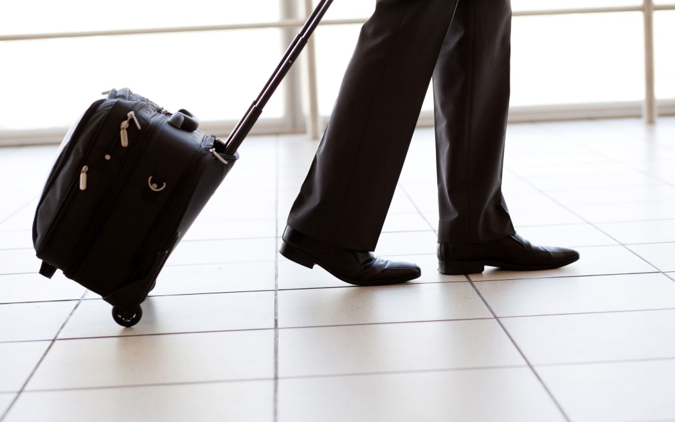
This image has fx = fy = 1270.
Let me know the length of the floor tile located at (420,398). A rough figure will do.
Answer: 0.4 m
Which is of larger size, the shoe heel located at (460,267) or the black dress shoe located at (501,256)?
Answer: the black dress shoe
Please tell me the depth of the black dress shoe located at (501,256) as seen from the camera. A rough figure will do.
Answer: 2.6 m
